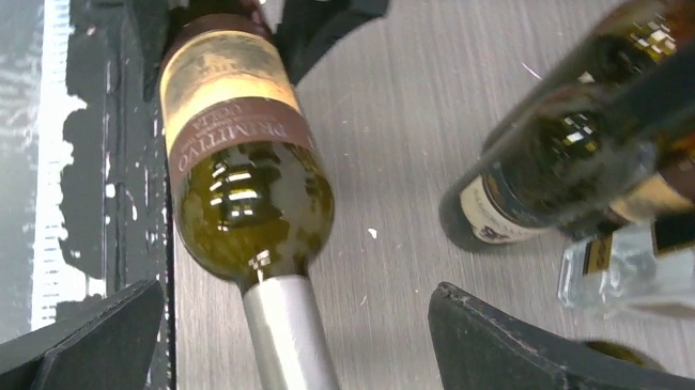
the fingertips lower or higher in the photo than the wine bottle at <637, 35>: lower
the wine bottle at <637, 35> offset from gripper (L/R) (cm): right by 19.6
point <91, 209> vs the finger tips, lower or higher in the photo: higher
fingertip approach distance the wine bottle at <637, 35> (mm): 172
